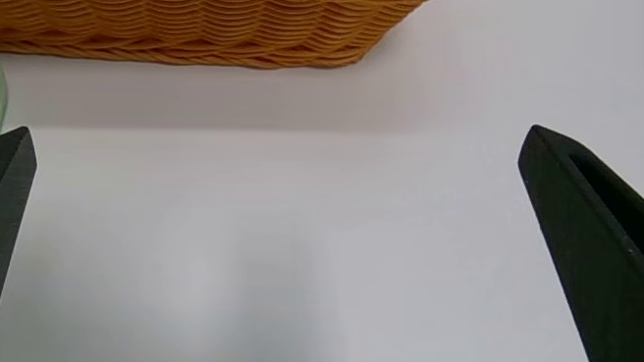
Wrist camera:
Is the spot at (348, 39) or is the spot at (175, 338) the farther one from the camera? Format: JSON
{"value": "spot at (348, 39)"}

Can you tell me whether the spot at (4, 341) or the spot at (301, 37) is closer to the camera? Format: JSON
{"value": "spot at (4, 341)"}

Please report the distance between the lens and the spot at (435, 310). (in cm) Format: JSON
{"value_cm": 27}

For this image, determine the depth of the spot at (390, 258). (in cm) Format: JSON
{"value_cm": 28}

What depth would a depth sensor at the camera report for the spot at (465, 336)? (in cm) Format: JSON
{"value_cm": 26}

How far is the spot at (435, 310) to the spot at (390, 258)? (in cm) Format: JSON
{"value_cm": 3}

